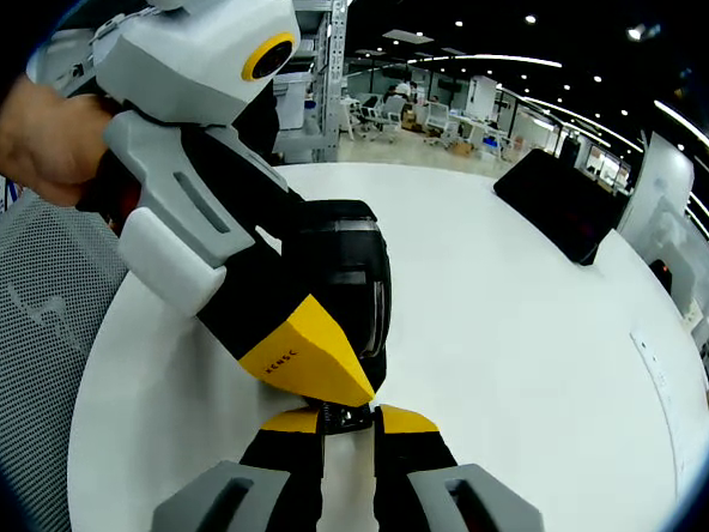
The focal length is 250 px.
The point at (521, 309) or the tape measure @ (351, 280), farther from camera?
Ranking the point at (521, 309) and the tape measure @ (351, 280) by depth, the farther comes out as the point at (521, 309).
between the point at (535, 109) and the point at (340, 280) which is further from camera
In terms of distance to the camera, between the point at (535, 109) and the point at (340, 280) the larger belongs to the point at (535, 109).
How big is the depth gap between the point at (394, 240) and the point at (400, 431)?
From the camera, the point at (394, 240) is more distant than the point at (400, 431) by 7.3 inches.
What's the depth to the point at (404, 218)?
The camera's distance to the point at (404, 218) comes out to 11.7 inches.
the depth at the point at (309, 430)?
The range from the camera to the point at (309, 430) is 3.0 inches.
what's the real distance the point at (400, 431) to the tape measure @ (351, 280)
The segment joining the point at (400, 431) and the tape measure @ (351, 280) has a length of 2.3 inches.
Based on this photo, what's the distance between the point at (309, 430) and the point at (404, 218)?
Going straight from the point at (309, 430) to the point at (404, 218) covers 10.3 inches.
